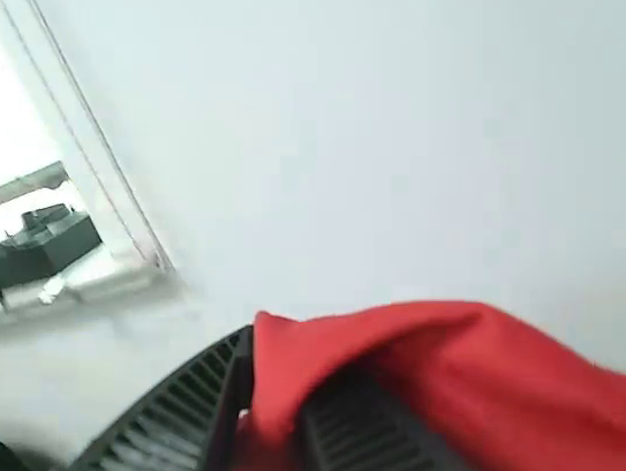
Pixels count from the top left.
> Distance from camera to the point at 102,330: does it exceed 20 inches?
Yes
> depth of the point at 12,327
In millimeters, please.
749 millimeters
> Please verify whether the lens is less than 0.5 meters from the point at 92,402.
No
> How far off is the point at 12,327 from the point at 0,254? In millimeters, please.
126 millimeters
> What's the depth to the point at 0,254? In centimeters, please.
68.9 centimeters
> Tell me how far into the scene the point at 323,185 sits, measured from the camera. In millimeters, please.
549 millimeters
